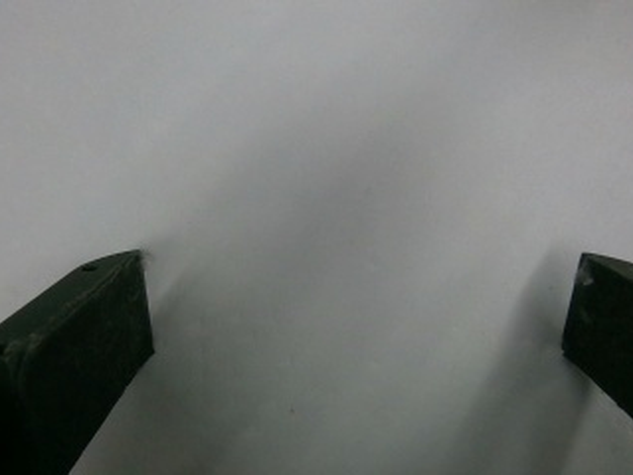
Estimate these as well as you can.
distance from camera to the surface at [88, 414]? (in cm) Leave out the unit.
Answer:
6.5
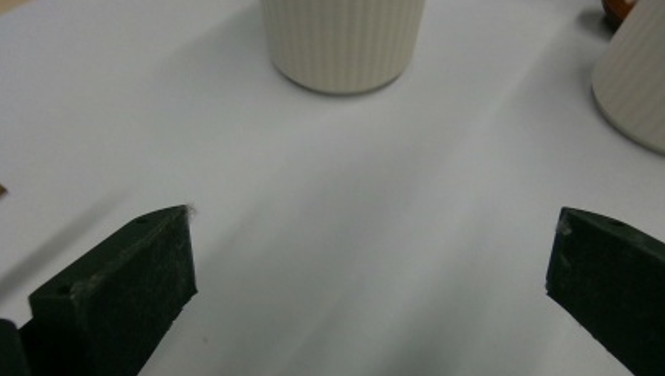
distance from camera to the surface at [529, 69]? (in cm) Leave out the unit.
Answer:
21.5
